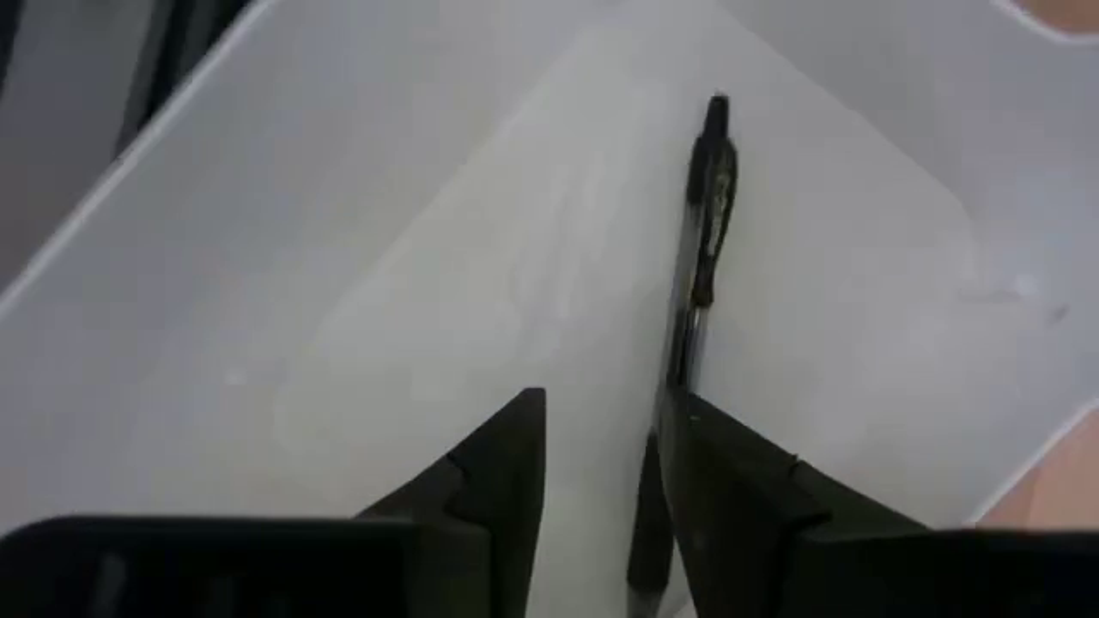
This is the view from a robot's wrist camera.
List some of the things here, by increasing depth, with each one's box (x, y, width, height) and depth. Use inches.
black pen: [627, 94, 111, 524], 5.8 in
white plastic bin: [0, 0, 1090, 616], 6.2 in

